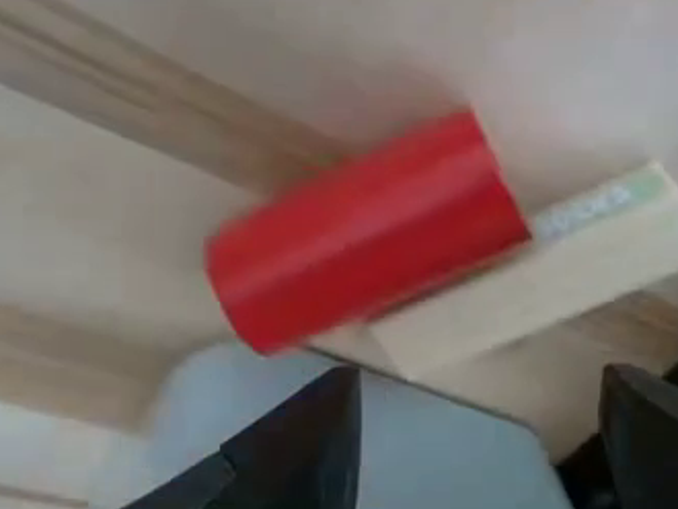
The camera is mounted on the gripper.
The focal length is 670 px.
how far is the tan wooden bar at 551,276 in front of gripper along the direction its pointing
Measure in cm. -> 5.3 centimeters
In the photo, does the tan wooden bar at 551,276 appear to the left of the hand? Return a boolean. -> false
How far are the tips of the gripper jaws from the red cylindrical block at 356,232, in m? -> 0.041 meters
